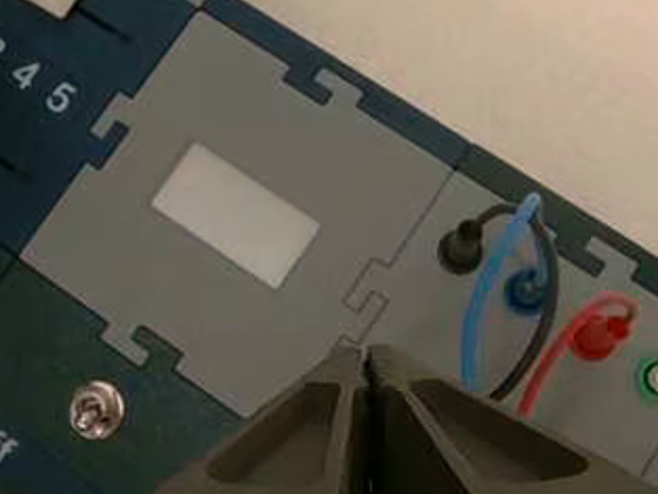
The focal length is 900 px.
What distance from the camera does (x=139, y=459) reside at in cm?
26.8

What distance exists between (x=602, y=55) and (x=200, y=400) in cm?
22.3

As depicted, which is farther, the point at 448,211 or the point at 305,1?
the point at 305,1

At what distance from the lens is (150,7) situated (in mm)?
292

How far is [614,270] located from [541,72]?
5.11 inches

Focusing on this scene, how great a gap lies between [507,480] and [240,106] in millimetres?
212

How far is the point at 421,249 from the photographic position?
274mm

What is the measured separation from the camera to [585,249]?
272 mm

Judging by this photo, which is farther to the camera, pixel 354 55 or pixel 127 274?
pixel 354 55

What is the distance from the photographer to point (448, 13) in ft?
1.243

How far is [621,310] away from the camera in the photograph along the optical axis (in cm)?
25.5

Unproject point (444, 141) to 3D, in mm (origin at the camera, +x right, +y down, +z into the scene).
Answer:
(36, -33, 280)

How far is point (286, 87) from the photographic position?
0.286 m

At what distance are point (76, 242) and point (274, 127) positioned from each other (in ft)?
0.236

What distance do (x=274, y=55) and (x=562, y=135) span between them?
0.139 m

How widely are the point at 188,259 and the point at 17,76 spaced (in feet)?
0.277

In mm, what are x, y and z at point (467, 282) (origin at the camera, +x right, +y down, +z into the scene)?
(42, 11, 272)

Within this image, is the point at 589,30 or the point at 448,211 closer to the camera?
the point at 448,211

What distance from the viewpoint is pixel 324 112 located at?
0.284 meters

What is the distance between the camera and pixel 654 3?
375 millimetres

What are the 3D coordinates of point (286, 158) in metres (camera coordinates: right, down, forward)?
(-0.013, -0.028, 0.282)
